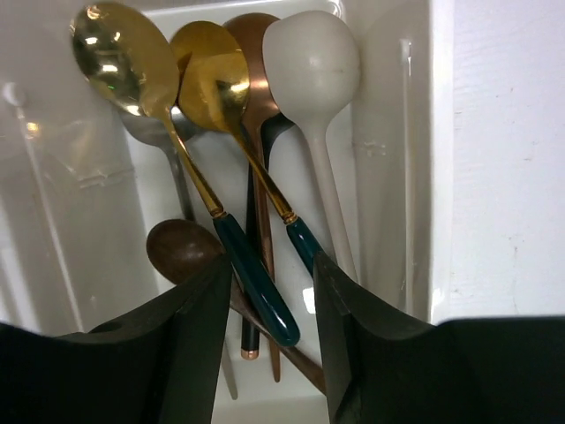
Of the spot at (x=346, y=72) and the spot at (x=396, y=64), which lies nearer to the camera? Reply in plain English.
The spot at (x=396, y=64) is nearer the lens.
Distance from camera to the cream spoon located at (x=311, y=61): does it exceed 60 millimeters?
Yes
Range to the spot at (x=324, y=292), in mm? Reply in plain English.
98 millimeters or so.
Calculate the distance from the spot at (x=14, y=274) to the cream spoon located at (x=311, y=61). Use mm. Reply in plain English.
I'd say 131 millimeters.
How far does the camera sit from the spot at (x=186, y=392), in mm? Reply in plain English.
Approximately 79 millimeters.
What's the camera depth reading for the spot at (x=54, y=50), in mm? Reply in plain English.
It's 135 millimeters away.
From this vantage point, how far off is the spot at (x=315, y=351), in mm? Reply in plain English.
Around 218 millimeters.
